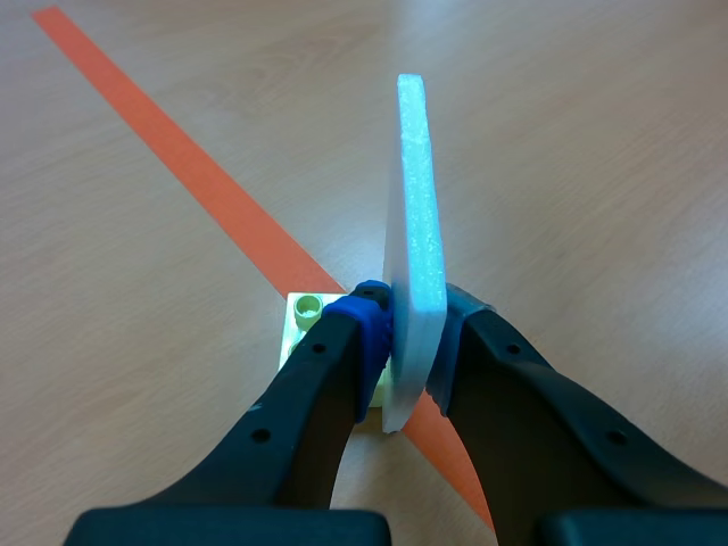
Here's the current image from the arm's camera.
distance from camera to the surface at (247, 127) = 23.8 cm
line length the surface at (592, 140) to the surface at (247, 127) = 17.6 cm
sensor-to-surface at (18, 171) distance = 22.7 cm
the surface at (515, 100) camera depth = 23.9 cm
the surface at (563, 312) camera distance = 16.5 cm
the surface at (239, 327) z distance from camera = 16.9 cm
